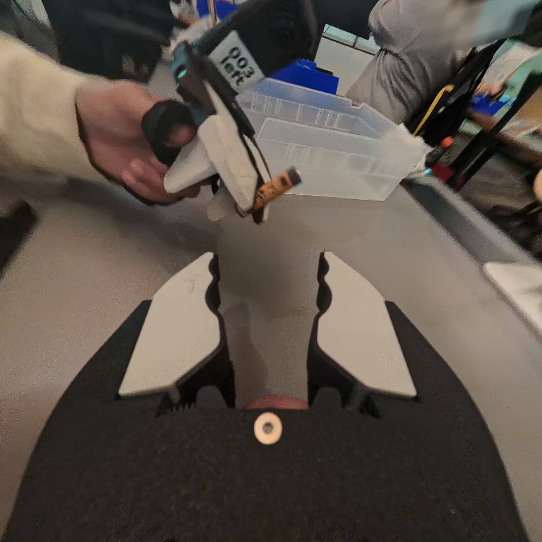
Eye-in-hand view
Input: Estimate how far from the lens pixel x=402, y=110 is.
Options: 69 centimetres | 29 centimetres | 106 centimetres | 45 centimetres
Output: 106 centimetres
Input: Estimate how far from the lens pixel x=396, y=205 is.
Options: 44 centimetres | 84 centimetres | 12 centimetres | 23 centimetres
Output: 44 centimetres
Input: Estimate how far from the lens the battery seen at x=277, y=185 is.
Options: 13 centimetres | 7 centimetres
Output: 13 centimetres
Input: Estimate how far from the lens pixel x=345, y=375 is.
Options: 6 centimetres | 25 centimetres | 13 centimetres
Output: 6 centimetres
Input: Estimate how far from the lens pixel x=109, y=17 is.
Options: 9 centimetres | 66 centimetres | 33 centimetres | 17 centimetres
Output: 66 centimetres
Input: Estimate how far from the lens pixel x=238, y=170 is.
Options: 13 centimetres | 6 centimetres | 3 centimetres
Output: 13 centimetres
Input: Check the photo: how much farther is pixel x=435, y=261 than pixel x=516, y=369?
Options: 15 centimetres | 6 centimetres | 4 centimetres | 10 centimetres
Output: 10 centimetres
